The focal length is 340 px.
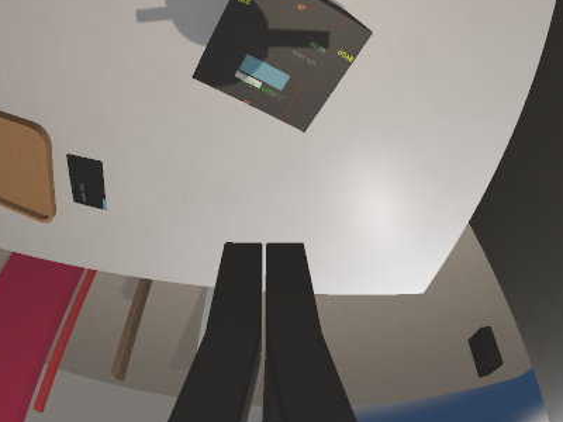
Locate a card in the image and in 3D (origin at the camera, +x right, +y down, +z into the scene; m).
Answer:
(86,180), at (-0.257, -0.035, 0.394)

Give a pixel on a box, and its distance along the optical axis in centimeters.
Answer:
(280, 47), 20.7 centimeters

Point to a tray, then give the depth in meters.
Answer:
(7, 159), 0.366 meters

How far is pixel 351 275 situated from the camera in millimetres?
525

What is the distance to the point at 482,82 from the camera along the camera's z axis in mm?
309

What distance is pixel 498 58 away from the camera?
28.9 centimetres

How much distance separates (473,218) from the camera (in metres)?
0.73

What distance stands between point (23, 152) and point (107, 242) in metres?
0.19

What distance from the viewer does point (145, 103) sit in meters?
0.33

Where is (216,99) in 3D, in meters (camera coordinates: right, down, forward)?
(-0.066, -0.113, 0.325)

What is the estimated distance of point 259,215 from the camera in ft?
1.43

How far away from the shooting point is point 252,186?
1.320ft

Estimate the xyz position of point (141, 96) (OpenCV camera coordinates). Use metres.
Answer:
(-0.147, -0.119, 0.319)

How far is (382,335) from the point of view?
2.51 metres
